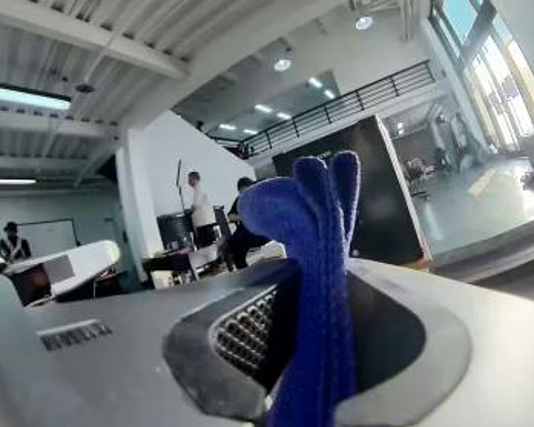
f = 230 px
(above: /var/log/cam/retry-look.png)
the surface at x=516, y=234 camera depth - 1.18 metres
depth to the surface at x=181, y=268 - 2.35 metres
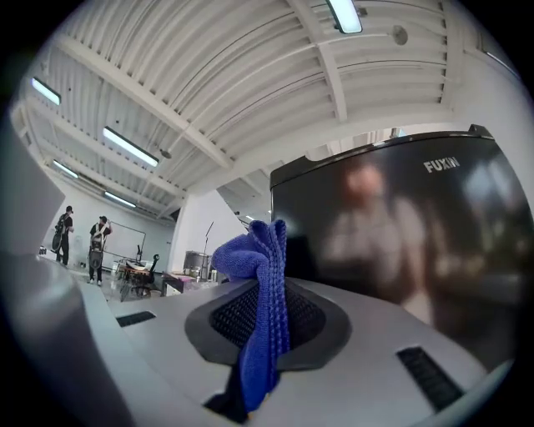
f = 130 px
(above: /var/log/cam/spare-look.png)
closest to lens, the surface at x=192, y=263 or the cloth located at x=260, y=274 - the cloth located at x=260, y=274
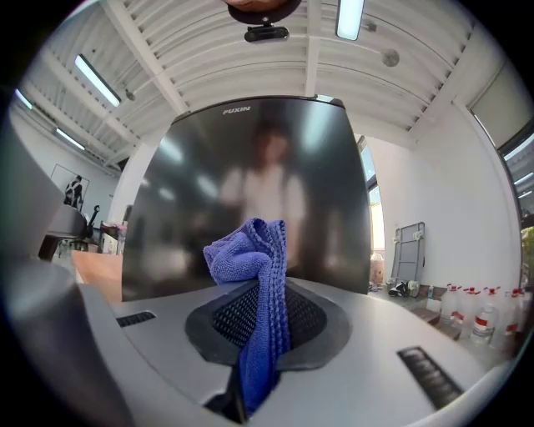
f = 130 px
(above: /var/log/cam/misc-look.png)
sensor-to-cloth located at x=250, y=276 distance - 0.10 metres
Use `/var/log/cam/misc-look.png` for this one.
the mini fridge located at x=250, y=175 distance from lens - 0.15 metres
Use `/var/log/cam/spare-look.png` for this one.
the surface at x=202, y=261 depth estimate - 2.67 metres
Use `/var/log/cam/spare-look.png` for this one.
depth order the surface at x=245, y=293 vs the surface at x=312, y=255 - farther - the surface at x=312, y=255
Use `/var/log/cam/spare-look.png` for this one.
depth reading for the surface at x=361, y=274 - 0.08 metres
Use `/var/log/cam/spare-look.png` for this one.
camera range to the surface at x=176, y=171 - 2.32 metres
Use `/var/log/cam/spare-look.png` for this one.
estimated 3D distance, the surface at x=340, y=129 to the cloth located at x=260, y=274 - 1.90 metres
